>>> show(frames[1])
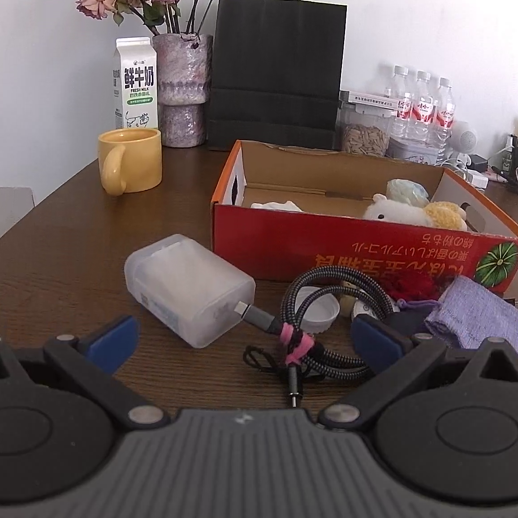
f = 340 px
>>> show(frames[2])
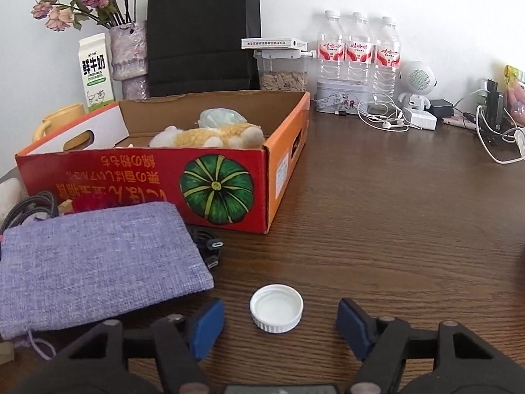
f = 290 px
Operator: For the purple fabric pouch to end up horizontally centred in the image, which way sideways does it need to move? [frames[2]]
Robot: right
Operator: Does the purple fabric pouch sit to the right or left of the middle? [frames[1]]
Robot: right
